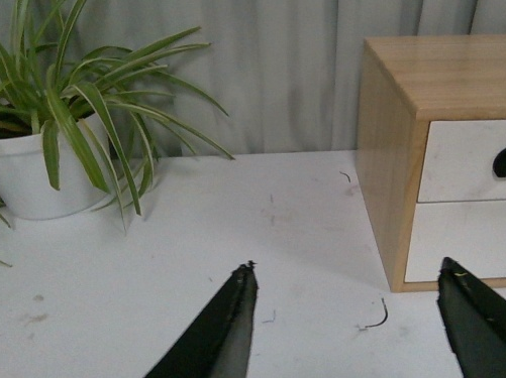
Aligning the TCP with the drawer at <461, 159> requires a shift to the right.
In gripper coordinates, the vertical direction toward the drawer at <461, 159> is down.
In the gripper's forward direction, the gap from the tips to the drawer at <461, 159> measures 217 mm.
